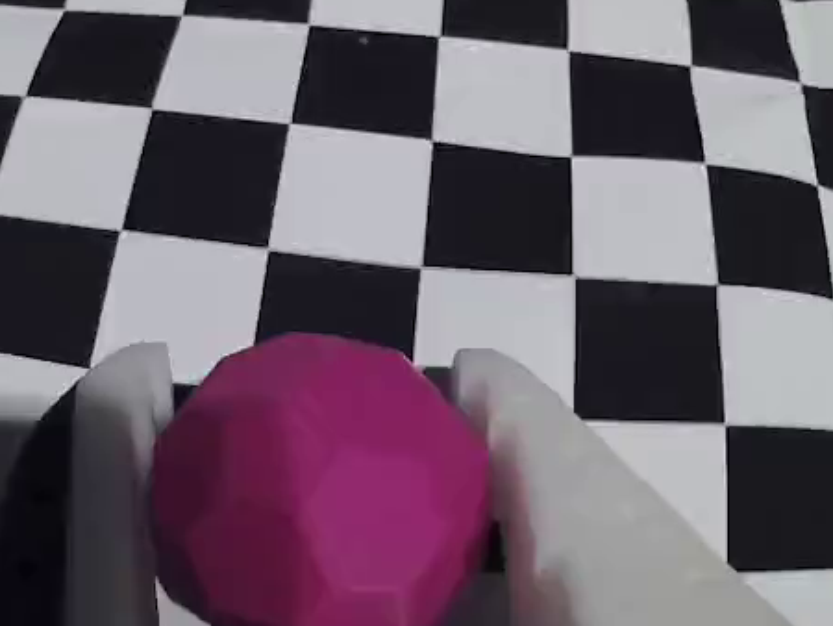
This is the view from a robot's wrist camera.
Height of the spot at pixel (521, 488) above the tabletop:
3 centimeters
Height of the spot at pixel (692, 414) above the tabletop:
0 centimeters
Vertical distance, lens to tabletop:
12 centimeters
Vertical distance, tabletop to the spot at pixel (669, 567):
4 centimeters
